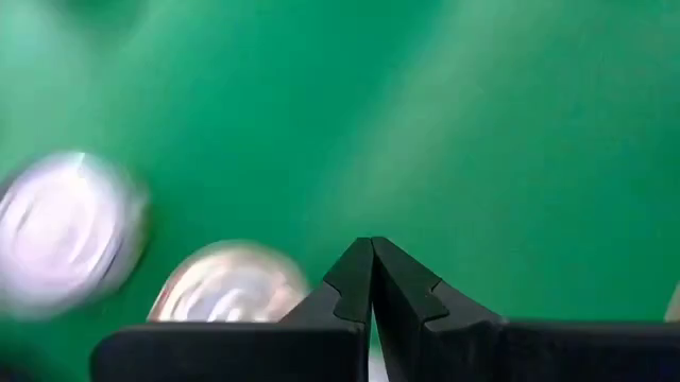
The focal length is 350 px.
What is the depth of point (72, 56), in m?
0.248
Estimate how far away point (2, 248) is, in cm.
19.5
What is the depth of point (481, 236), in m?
0.222
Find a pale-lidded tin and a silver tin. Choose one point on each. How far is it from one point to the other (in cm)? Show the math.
Pale-lidded tin: at (230, 289), depth ≈ 20.6 cm
Silver tin: at (65, 225), depth ≈ 19.7 cm
Difference in the image plane ≈ 10.1 cm
Depth difference = 20.6 - 19.7 = 0.9 cm
Total distance = √(difference in the image plane² + depth difference²) = √(10.1² + 0.9²) = 10.1 cm
